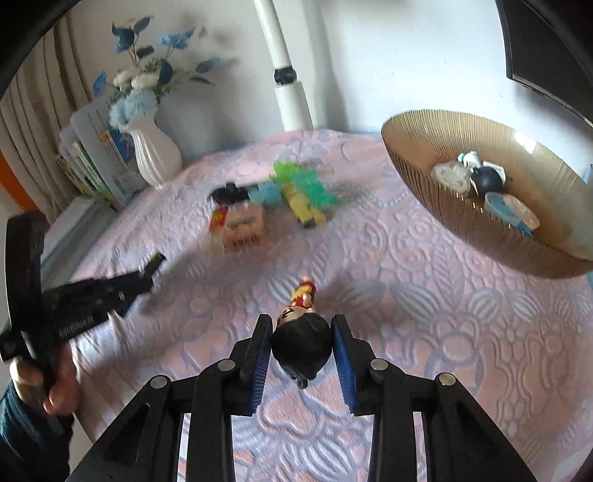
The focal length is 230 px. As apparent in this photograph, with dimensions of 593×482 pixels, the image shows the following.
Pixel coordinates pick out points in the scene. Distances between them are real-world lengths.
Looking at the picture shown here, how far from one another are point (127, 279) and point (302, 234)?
0.177 meters

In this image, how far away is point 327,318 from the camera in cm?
14.8

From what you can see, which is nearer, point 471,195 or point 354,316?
point 354,316

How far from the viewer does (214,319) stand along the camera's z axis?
16.9cm

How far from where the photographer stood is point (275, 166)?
271mm

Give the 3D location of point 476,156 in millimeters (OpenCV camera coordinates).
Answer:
(207, -119, 182)

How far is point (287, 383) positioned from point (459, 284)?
0.454 feet

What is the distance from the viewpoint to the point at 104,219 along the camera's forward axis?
0.402 m

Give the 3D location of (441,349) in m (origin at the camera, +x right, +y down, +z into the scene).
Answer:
(0.090, 0.056, 0.114)

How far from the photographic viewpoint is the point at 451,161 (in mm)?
217

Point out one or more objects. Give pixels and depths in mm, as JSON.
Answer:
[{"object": "figurine", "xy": [301, 333], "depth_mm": 101}]

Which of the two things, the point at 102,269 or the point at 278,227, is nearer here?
the point at 278,227

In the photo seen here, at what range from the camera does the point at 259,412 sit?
0.116m

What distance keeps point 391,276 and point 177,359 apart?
0.177 metres

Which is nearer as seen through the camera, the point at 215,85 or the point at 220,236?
the point at 220,236

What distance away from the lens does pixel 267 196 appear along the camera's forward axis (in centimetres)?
22.9

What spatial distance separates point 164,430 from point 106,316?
18.4 cm

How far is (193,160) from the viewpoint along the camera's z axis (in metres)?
0.413
